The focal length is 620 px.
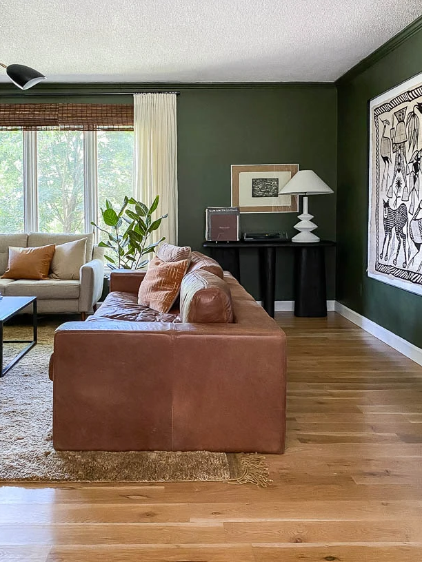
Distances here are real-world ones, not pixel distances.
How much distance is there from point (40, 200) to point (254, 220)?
242 centimetres

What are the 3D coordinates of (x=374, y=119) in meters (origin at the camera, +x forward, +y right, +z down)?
(5.63, 1.48, -1.46)

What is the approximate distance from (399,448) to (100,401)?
1.42 m

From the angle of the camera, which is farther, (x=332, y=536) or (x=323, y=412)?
(x=323, y=412)

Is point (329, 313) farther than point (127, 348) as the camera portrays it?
Yes

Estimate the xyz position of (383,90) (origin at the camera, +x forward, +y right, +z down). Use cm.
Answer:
(544, 150, -166)

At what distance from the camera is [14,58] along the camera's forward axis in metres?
5.70

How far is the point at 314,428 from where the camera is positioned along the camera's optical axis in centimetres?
318

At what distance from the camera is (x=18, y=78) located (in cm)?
422

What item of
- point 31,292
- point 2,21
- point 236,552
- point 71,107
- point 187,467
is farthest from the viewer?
point 71,107

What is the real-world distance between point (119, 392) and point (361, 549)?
123 centimetres

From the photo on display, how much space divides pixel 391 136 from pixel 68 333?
3.54m

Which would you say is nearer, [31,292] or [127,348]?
[127,348]

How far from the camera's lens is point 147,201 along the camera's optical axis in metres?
6.88

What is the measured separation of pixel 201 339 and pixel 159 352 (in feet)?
0.62

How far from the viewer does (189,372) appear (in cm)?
273

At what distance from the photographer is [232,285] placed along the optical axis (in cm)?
436

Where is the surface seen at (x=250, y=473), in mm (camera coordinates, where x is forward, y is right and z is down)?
(2603, 168, 815)

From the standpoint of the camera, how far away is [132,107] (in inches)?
271

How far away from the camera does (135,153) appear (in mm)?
6867

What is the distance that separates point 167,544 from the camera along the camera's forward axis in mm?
2048

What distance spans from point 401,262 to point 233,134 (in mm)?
2775

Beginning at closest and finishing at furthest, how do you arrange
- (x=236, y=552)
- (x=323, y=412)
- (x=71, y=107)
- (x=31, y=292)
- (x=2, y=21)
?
(x=236, y=552), (x=323, y=412), (x=2, y=21), (x=31, y=292), (x=71, y=107)
